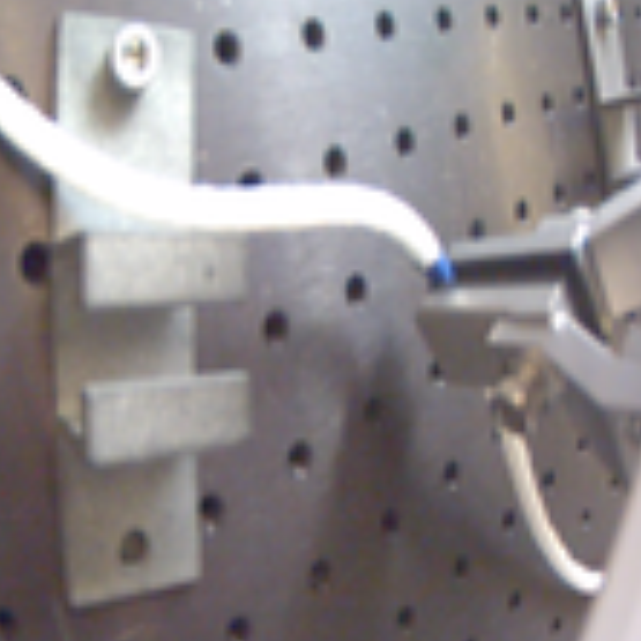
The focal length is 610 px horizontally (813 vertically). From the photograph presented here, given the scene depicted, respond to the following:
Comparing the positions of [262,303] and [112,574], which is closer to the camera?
[112,574]

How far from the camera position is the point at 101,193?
102 mm

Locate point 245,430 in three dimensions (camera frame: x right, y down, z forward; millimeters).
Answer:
(-13, 14, 103)

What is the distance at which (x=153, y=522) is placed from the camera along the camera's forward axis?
11.9 centimetres

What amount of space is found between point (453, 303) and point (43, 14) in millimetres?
95

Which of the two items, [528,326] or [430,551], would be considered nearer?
[528,326]

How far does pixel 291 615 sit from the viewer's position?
14.3cm

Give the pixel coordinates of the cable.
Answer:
(291, 205)

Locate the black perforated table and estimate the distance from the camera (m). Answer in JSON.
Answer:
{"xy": [291, 516], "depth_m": 0.142}

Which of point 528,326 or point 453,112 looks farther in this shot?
point 453,112

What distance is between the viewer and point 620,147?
230 millimetres

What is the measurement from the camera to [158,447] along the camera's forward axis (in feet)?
0.31

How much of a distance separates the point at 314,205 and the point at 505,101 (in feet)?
0.33

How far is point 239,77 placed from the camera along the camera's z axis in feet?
0.43

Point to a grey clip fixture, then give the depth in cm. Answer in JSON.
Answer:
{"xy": [141, 297], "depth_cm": 9.2}

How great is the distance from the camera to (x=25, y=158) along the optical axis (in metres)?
0.10

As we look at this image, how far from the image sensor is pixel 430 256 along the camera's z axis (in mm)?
133

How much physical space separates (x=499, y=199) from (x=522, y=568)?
97mm

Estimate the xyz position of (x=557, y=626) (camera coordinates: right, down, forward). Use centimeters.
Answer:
(9.5, 9.2, 21.9)

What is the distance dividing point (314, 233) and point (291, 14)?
40 millimetres
